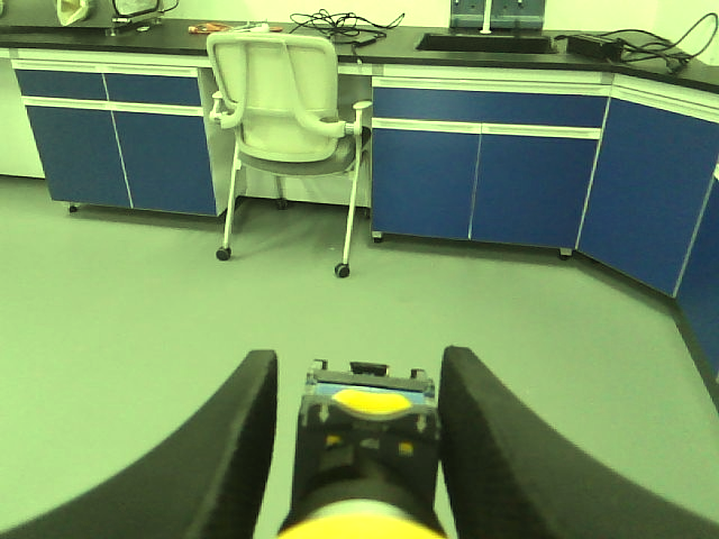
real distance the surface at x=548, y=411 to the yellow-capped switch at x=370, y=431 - 154 centimetres.
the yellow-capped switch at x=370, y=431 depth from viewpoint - 10 centimetres.
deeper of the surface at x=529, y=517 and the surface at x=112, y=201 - The surface at x=112, y=201.
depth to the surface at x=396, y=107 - 199 centimetres.
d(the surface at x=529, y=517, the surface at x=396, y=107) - 200 centimetres.
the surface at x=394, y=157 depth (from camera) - 208 centimetres.
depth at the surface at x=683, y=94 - 163 centimetres.
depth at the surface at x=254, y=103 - 187 centimetres.
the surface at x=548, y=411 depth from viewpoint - 150 centimetres.
